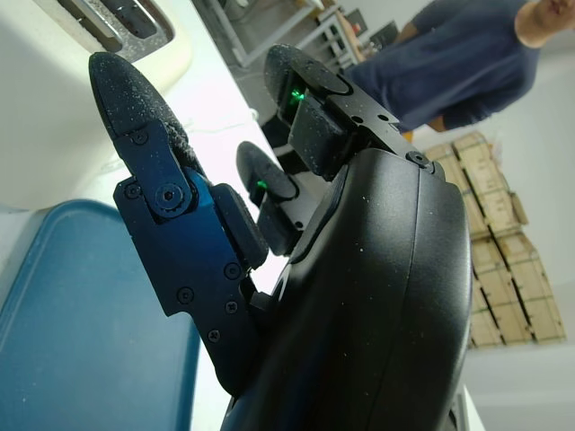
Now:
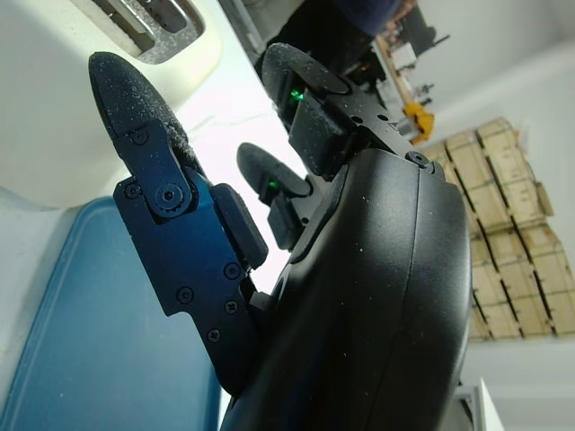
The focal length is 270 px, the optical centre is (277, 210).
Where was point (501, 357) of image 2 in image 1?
[485, 365]
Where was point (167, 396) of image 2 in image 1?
[136, 403]
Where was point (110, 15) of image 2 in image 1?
[79, 20]
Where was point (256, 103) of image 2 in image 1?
[236, 113]
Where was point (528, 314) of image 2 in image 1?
[508, 321]
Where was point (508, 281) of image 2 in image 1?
[488, 289]
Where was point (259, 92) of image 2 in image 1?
[239, 103]
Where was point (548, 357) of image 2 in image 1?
[530, 363]
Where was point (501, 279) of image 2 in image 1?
[481, 287]
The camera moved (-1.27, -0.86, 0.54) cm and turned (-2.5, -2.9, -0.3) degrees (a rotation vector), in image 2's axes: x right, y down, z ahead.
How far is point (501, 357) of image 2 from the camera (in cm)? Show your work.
Same point in image 1: (485, 365)
Lens distortion: small
Corrected for the turn = (485, 365) rotated by (2.5, 2.9, 0.3) degrees = (501, 357)
Shift in x = 501 - 501 = 0 px, too small to triangulate
Depth by eye ≈ 305.7 cm
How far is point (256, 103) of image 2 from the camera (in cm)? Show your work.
Same point in image 1: (236, 113)
Lens distortion: small
Corrected for the turn = (236, 113) rotated by (2.5, 2.9, 0.3) degrees = (250, 100)
Shift in x = 250 - 256 = -6 px, too small to triangulate
Depth by eye ≈ 50.7 cm
